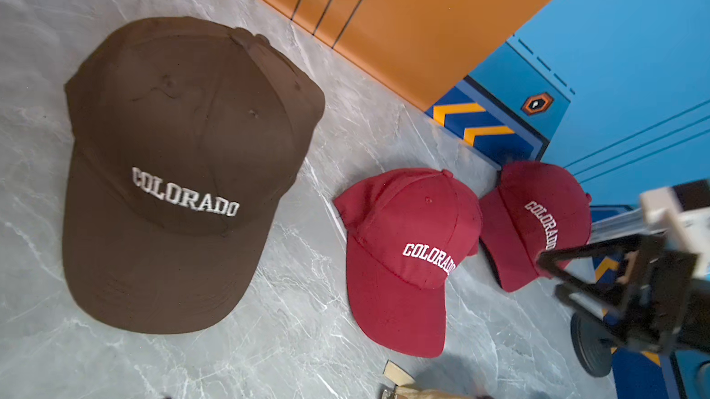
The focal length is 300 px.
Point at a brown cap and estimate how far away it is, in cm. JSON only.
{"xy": [197, 112], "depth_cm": 19.6}
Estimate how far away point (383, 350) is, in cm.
36.5
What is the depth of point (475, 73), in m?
0.492
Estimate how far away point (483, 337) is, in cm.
45.9
